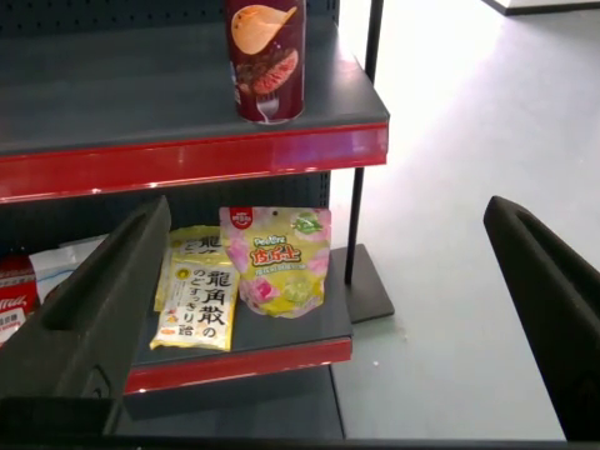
| nearer item, point (374, 136) vs point (353, 261) | point (374, 136) |
| nearer item, point (34, 289) vs point (370, 346) | point (34, 289) |
| nearer item, point (241, 198) vs point (430, 163) | point (241, 198) |
| point (394, 253) range from camera | 1.57 meters |
| true distance point (241, 198) to point (430, 163) | 1.36 meters |
